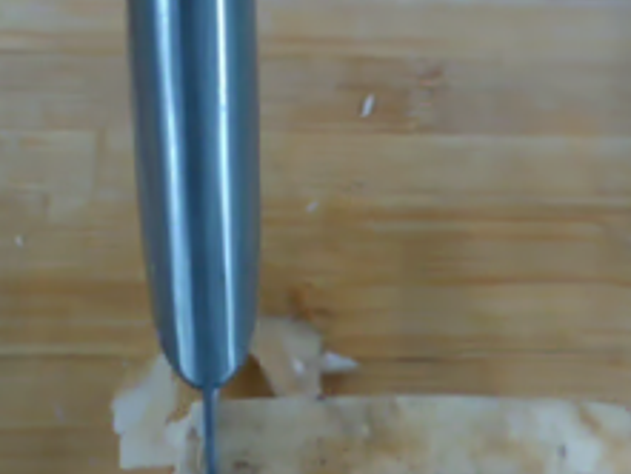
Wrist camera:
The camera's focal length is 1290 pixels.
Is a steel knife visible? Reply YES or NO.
YES.
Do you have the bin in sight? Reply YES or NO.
NO.
